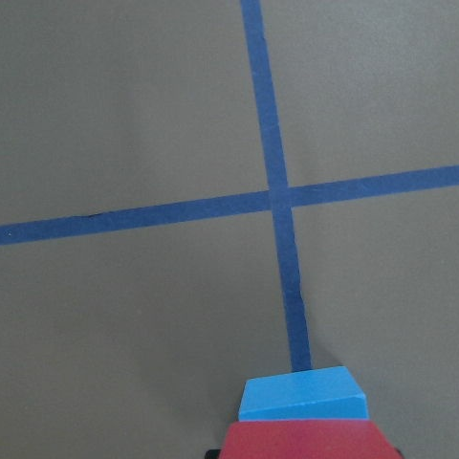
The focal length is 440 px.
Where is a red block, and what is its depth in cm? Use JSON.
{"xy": [313, 439], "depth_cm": 14.1}
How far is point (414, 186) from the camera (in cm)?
21.9
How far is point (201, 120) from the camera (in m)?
0.224
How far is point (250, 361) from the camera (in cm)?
21.6
